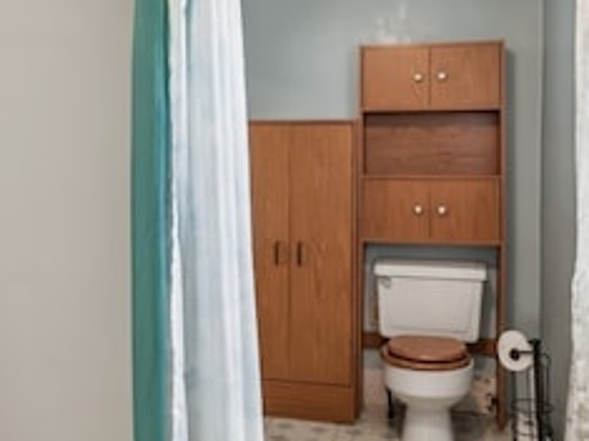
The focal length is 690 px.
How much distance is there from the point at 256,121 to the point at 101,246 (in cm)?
197

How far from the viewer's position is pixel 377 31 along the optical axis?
369 centimetres

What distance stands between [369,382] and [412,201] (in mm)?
1039

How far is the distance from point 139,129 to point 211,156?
17cm

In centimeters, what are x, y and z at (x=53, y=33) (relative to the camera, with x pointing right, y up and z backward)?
(-63, 49, -171)

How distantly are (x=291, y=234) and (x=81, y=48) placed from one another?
195 cm

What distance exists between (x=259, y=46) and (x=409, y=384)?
1.96 meters

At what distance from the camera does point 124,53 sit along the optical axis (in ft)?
5.50

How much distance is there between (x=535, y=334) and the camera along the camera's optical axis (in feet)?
11.9

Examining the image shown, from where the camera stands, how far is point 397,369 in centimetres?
319

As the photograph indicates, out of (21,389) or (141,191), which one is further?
(21,389)

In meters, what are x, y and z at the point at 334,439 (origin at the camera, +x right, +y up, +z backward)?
(0.17, -1.03, -3.38)

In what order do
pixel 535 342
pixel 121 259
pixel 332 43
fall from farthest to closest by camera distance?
pixel 332 43 → pixel 535 342 → pixel 121 259

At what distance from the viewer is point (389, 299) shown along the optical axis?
3.56 metres

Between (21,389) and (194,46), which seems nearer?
(194,46)

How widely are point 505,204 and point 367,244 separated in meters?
0.72

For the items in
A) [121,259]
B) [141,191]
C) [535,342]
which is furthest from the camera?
[535,342]

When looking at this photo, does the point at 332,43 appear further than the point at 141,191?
Yes

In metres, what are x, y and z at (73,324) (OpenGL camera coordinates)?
(-0.58, -0.27, -1.76)

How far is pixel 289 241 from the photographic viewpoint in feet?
11.5

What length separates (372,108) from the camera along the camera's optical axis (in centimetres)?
351

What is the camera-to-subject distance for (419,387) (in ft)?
10.3

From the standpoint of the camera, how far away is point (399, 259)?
146 inches
